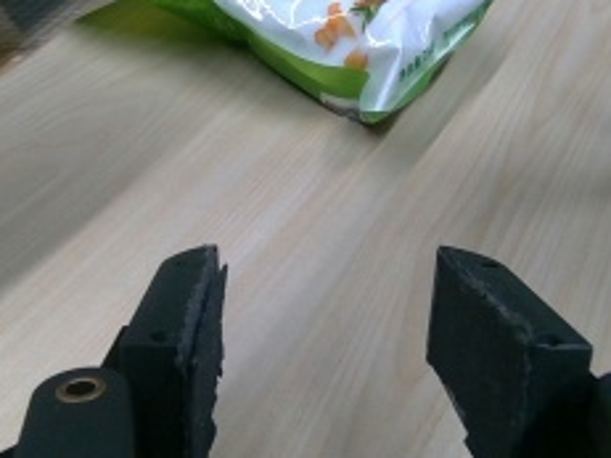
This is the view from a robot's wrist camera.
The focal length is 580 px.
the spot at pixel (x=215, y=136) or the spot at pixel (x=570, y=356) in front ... the spot at pixel (x=570, y=356)
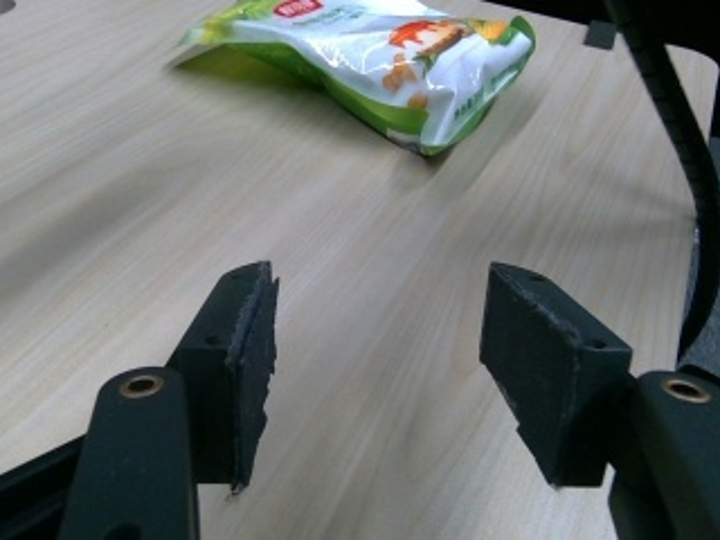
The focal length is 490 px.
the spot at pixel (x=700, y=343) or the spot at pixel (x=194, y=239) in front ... the spot at pixel (x=194, y=239)
